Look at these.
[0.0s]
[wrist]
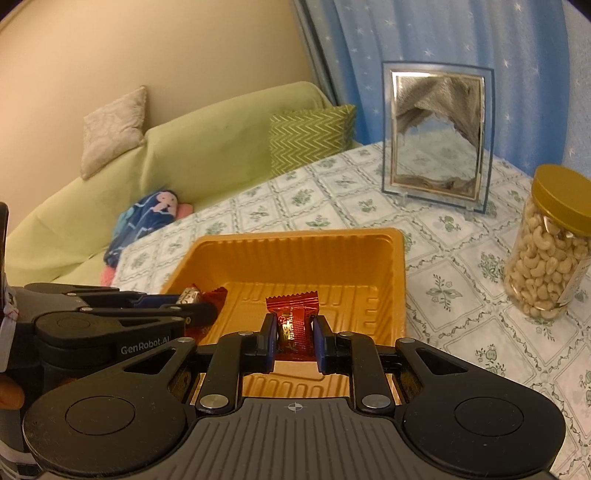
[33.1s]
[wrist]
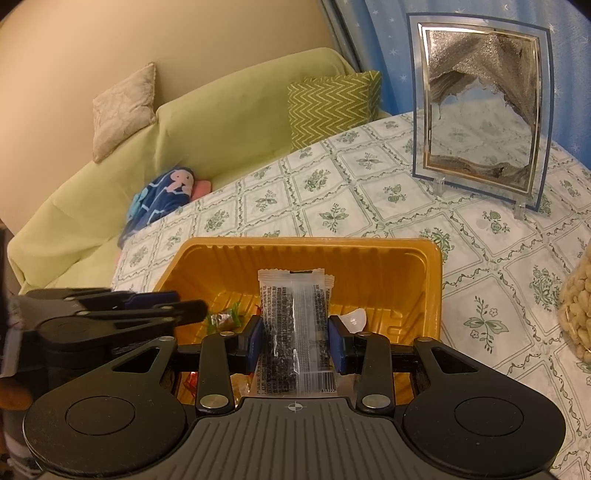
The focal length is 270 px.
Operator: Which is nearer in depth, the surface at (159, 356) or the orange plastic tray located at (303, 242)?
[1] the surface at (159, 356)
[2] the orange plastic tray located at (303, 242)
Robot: 1
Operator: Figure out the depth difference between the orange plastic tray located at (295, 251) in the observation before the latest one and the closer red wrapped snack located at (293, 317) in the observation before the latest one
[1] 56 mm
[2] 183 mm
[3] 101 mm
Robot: 2
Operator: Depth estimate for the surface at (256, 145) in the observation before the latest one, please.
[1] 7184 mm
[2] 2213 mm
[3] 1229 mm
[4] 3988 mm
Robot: 3
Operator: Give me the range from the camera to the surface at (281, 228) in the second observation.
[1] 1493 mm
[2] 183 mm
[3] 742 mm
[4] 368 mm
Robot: 4
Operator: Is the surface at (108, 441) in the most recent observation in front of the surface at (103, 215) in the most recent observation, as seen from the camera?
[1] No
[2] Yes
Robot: 2
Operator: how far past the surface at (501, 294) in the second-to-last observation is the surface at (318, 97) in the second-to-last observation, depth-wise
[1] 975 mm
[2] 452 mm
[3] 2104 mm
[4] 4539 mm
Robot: 1
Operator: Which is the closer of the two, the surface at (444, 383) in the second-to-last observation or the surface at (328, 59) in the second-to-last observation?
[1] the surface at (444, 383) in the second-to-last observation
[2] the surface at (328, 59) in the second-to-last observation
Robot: 1
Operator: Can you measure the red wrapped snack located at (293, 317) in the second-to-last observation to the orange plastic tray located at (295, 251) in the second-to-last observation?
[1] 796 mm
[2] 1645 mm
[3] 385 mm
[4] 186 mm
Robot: 4
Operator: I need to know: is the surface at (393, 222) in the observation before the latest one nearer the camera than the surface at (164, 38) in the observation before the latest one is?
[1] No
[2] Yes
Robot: 2
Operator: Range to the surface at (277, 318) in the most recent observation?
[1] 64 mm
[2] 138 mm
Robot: 2
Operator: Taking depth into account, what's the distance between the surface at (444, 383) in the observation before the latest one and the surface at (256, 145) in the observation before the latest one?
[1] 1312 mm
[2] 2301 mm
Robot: 1
